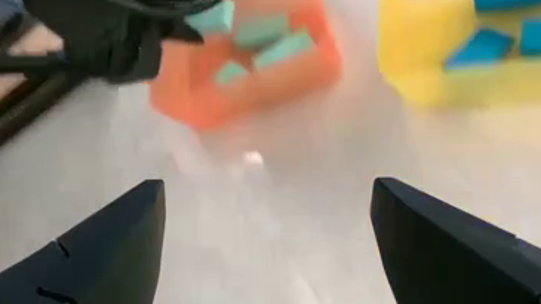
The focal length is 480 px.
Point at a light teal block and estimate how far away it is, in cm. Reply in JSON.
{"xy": [298, 43], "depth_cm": 46.2}
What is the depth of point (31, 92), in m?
0.677
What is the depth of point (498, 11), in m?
0.403
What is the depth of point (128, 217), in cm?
8.4
